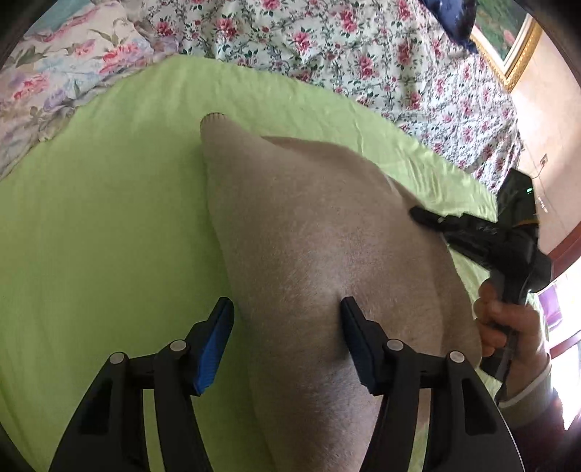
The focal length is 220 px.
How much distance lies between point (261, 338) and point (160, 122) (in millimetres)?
257

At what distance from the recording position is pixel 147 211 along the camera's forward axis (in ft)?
0.524

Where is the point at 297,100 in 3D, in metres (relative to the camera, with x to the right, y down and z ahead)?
(0.019, -0.241, 0.319)

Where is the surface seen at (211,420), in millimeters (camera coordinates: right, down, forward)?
(-47, 110, 103)

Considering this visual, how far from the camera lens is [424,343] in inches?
5.14

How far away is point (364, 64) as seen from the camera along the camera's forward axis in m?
0.329

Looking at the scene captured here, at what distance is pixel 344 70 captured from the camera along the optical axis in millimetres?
346

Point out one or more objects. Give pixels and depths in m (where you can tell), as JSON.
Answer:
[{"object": "beige garment", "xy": [320, 254], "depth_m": 0.125}, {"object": "floral quilt", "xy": [326, 47]}, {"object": "green sheet", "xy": [108, 217], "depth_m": 0.143}]

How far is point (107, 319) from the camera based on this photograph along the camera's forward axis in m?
0.110

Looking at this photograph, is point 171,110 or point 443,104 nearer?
point 171,110

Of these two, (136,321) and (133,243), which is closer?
(136,321)

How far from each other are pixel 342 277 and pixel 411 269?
7.6 cm

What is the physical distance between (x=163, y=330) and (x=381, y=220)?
0.599ft

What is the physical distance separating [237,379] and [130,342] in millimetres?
74

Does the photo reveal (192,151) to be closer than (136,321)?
No

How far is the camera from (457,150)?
1.632 feet

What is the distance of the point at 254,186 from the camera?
0.468ft

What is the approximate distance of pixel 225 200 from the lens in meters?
0.146
